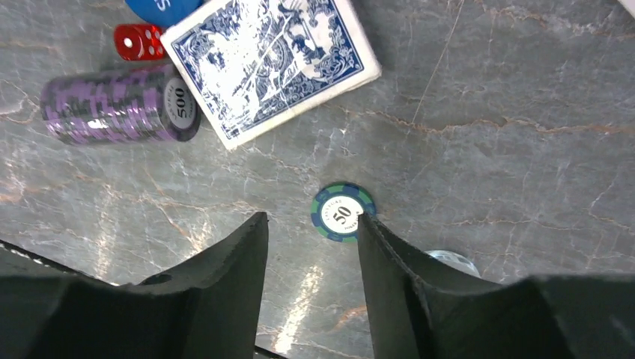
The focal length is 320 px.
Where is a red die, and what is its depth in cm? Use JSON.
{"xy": [138, 43], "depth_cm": 16.4}
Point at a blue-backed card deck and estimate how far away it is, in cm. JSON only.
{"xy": [269, 55], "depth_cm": 15.3}
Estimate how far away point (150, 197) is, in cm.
22.1
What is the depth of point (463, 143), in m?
0.173
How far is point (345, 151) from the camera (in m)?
0.185
